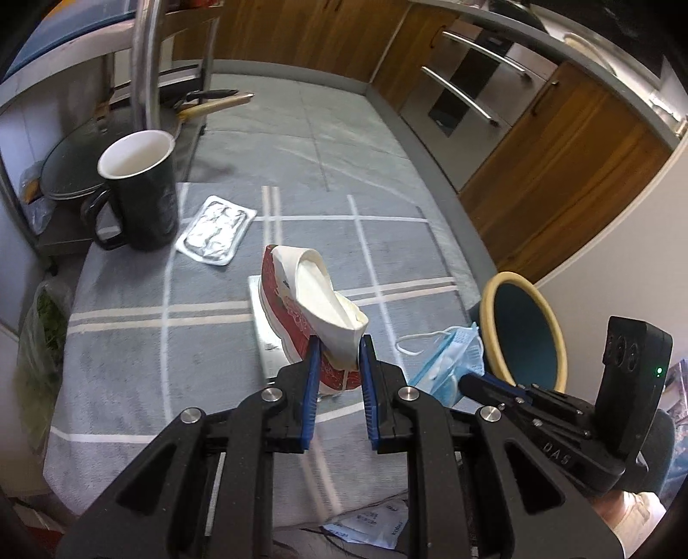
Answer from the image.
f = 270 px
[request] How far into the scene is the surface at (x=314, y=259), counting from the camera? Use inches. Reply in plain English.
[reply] From where the picture was taken, the surface at (x=314, y=259) is about 5.2 in away.
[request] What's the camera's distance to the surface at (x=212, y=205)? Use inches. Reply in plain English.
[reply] The range from the camera to the surface at (x=212, y=205) is 11.7 in.
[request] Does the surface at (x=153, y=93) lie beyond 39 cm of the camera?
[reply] Nope.
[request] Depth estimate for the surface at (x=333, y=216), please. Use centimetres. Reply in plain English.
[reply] Looking through the camera, the surface at (x=333, y=216) is about 36.9 cm away.
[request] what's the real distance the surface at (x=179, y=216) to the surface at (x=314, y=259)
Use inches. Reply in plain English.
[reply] A straight line from the surface at (x=179, y=216) to the surface at (x=314, y=259) would be 9.7 in long.
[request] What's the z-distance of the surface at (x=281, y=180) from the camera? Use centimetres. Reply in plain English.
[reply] The camera sees the surface at (x=281, y=180) at a depth of 71.3 cm.
